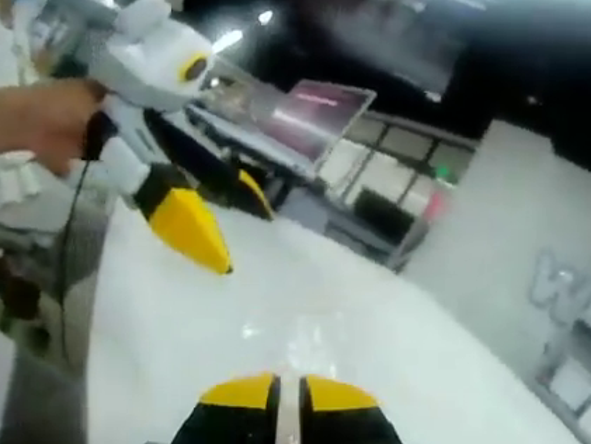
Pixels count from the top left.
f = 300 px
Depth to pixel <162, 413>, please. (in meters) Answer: 0.112 meters
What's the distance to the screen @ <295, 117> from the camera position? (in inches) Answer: 31.5 inches
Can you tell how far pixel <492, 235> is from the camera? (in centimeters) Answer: 234.0 centimeters
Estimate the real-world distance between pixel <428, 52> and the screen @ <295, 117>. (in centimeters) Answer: 40.5 centimeters
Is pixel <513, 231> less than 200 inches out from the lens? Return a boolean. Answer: True
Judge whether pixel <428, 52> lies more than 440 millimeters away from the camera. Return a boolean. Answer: True
